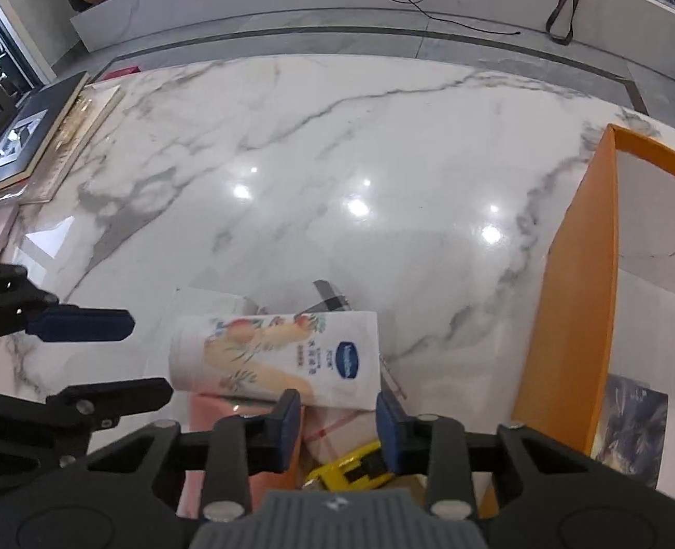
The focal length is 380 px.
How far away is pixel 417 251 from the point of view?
0.259m

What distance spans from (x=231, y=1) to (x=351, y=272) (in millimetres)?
1727

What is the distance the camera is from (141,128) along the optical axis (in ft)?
1.305

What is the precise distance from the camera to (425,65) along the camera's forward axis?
0.371 meters

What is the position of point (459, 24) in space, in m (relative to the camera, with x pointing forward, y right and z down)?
(1.157, 0.438, -0.921)

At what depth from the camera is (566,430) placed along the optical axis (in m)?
0.108

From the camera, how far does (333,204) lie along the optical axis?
289mm

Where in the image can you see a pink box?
(221,414)

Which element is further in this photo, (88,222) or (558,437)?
(88,222)

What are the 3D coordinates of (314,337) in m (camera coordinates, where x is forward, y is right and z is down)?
(0.201, -0.012, 0.032)

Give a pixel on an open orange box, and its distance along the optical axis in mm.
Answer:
[583, 289], 142 mm

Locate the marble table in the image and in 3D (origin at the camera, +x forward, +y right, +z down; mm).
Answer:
(319, 164), at (312, -15, -91)

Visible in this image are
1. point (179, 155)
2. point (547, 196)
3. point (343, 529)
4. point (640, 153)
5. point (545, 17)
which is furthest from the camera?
point (545, 17)

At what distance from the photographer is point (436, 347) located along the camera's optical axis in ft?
0.739

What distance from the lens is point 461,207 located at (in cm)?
27.2

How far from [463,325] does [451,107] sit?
21.5 cm

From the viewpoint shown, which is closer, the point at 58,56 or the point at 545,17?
the point at 545,17

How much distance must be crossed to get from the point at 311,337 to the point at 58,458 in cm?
13.6

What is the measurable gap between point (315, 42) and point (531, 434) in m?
1.411

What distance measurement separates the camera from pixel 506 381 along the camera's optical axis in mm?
208
